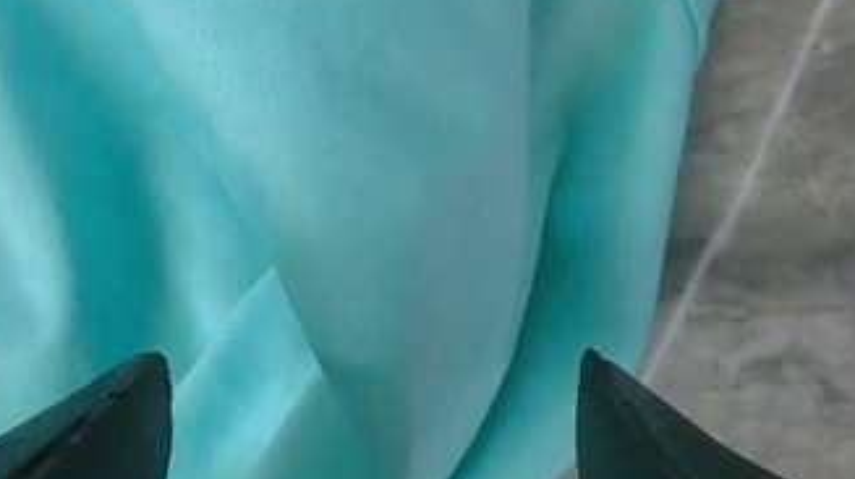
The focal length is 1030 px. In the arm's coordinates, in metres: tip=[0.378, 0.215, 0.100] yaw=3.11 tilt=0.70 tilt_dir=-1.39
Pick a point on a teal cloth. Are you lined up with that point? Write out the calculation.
Teal cloth: at (50, 3)
Going straight down, the gripper lands at: (379, 366)
Offset right in the image ≈ -0.061 m
Offset up in the image ≈ 0.055 m
Image right, in the arm's axes = (cos(yaw), sin(yaw)) = (cos(3.11), sin(3.11)) = (-1.000, 0.032)
Image up, in the arm's axes = (-sin(yaw), cos(yaw)) = (-0.032, -1.000)
Move = offset right × image right + offset up × image up = -0.061 × (-1.000, 0.032) + 0.055 × (-0.032, -1.000) = (0.059, -0.057) m
New position = tip + move = (0.378, 0.215) + (0.059, -0.057) = (0.437, 0.158) m
Distance to move = √(0.059² + (-0.057)²) = 0.082 m
Lined up (within 0.02 m)? 0.082 ≥ 0.02, so no
